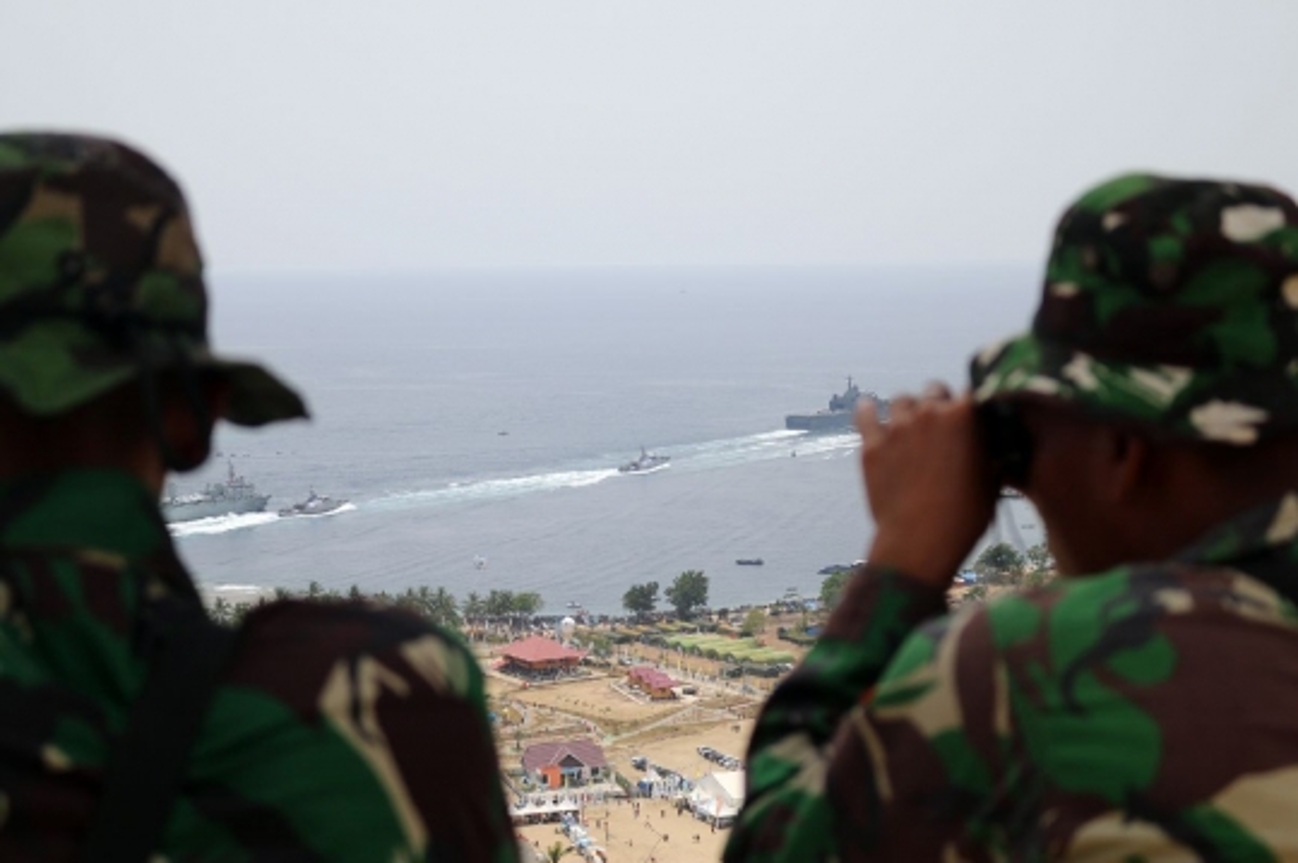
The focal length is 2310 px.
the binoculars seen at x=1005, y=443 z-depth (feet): 5.1
